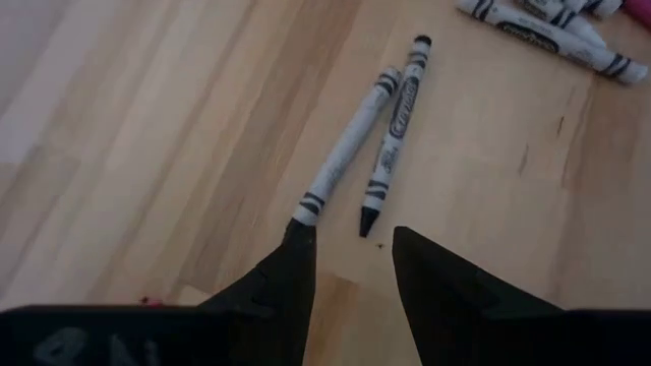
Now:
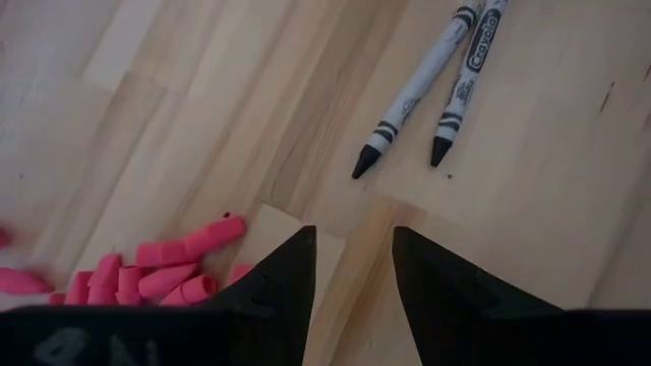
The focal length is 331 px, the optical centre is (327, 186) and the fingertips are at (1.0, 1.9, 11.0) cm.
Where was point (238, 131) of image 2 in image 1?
[159, 205]
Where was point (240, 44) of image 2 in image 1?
[162, 110]
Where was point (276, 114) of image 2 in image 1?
[199, 185]
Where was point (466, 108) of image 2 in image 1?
[392, 174]
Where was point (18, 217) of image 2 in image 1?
out of view
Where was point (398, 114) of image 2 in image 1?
[323, 184]
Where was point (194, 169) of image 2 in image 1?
[109, 248]
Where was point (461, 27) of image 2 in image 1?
[382, 95]
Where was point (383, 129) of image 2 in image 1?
[309, 201]
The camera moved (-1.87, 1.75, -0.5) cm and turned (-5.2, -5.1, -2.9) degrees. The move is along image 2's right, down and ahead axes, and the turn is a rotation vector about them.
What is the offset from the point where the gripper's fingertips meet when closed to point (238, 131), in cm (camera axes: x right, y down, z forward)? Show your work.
Same point in image 1: (159, 205)
Lens distortion: small
Without the rotation = (159, 205) rotated by (5.2, 5.1, 2.9) degrees = (195, 167)
Shift in x = 195 - 238 = -43 px
Pixels from centre = 195 - 327 = -132 px
Depth = (focal length * move right - pixels from centre * move ahead) / shift = (331 * (-1.87) - (-132) * (-0.5)) / (-43) = (-618.97 - 66) / (-43) = -684.97 / (-43) = 15.9 cm
Right of the camera = (x - centre x) * depth / focal length = (238 - 327) * 15.9 / 331 = -4.3 cm
Down from the camera = (y - centre y) * depth / focal length = (131 - 186) * 15.9 / 331 = -2.6 cm
Offset = (right, down, depth) - fingertips = (-4.3, -2.6, 15.9) - (1.0, 1.9, 11.0) = (-5.3, -4.5, 4.9) cm
Is that point where the fingertips would close? no
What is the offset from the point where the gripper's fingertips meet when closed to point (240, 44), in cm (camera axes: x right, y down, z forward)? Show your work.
Same point in image 1: (162, 110)
Lens distortion: small
Without the rotation = (162, 110) rotated by (5.2, 5.1, 2.9) degrees = (198, 74)
Shift in x = 198 - 240 = -42 px
Pixels from centre = 198 - 327 = -129 px
Depth = (focal length * move right - pixels from centre * move ahead) / shift = (331 * (-1.87) - (-129) * (-0.5)) / (-42) = (-618.97 - 64.5) / (-42) = -683.47 / (-42) = 16.3 cm
Right of the camera = (x - centre x) * depth / focal length = (240 - 327) * 16.3 / 331 = -4.3 cm
Down from the camera = (y - centre y) * depth / focal length = (44 - 186) * 16.3 / 331 = -7.0 cm
Offset = (right, down, depth) - fingertips = (-4.3, -7.0, 16.3) - (1.0, 1.9, 11.0) = (-5.3, -8.9, 5.3) cm
Is that point where the fingertips would close? no
